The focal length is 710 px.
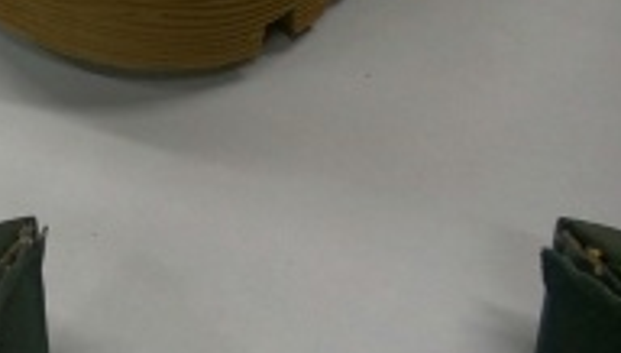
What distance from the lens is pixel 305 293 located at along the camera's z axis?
0.11 m

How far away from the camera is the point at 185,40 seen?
0.423 ft

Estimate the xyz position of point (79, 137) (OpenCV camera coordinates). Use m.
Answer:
(-0.043, -0.007, 0.129)

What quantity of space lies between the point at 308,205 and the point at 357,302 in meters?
0.02

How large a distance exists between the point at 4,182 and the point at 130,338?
1.54 inches

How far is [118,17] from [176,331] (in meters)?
0.06

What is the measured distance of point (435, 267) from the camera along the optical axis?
0.387 ft

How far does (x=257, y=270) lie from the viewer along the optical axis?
114 mm

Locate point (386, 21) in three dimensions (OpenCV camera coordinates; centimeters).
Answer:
(1.6, -3.3, 15.6)

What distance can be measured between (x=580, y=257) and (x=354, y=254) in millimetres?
40

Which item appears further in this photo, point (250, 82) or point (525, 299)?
point (250, 82)

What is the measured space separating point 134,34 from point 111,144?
0.067 ft

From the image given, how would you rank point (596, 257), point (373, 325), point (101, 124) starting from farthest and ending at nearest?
point (101, 124) > point (373, 325) > point (596, 257)

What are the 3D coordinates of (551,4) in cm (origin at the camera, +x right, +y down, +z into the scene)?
(5.2, -3.7, 16.3)

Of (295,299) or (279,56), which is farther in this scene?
(279,56)

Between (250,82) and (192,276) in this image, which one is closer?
(192,276)

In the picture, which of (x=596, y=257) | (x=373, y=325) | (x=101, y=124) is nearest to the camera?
(x=596, y=257)

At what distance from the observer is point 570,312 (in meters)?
0.09

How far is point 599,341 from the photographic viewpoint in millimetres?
80

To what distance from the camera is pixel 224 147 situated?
13.0 centimetres

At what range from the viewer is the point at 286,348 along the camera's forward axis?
0.11 meters

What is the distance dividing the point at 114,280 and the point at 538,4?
0.11 meters

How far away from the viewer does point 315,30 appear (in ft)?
0.50
